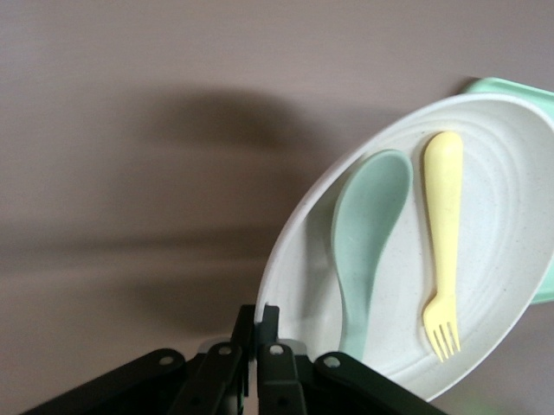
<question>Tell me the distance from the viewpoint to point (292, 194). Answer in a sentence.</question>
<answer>The depth at point (292, 194) is 10.9 inches.</answer>
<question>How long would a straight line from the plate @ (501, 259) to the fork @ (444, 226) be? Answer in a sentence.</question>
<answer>The Euclidean distance from the plate @ (501, 259) to the fork @ (444, 226) measures 2.4 inches.</answer>
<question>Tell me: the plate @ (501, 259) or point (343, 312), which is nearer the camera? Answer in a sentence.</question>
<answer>Comparing how far the plate @ (501, 259) and point (343, 312) are from the camera, the nearer is point (343, 312).</answer>
